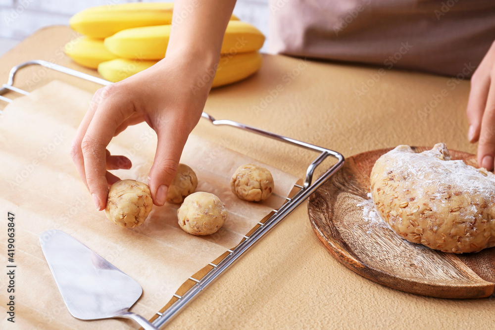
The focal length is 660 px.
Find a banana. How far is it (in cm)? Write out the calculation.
Pixel: (221, 76)
Edges: (98, 70), (260, 66)
Size in pixels = sqrt((260 - 98)**2 + (70 - 66)**2) = 162 px
Physical size ~ 17.4 cm
Depth = focal length * physical size / size in pixels = 660 * 17.4 / 162 = 70.9 cm
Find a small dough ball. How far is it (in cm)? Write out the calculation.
Pixel: (128, 203)
Edges: (119, 225), (138, 181)
Size in pixels = sqrt((138 - 119)**2 + (225 - 181)**2) = 48 px
Physical size ~ 3.5 cm
Depth = focal length * physical size / size in pixels = 660 * 3.5 / 48 = 48.1 cm
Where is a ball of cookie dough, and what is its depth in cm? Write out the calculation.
Pixel: (202, 213)
Edges: (178, 218), (226, 209)
Size in pixels = sqrt((226 - 178)**2 + (218 - 209)**2) = 49 px
Physical size ~ 3.5 cm
Depth = focal length * physical size / size in pixels = 660 * 3.5 / 49 = 47.1 cm
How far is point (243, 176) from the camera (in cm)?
51.6
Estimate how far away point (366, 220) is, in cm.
50.6
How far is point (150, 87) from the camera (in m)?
0.48
